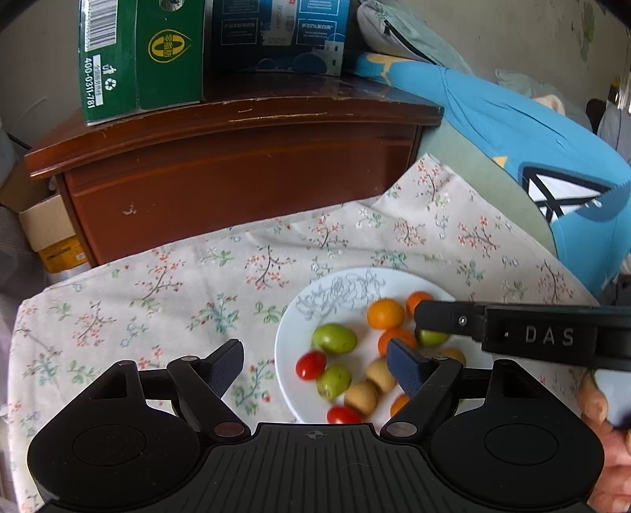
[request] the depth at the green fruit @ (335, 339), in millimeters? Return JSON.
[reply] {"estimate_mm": 233}
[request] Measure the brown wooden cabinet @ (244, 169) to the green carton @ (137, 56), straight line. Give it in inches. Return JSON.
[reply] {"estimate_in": 6.6}
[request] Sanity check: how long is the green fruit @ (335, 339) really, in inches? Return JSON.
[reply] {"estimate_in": 1.5}
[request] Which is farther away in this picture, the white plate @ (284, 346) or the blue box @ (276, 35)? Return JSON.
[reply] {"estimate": "blue box"}
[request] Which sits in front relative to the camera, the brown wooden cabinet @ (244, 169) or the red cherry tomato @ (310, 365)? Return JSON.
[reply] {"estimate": "red cherry tomato"}
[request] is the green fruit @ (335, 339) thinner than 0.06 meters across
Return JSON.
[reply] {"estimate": true}
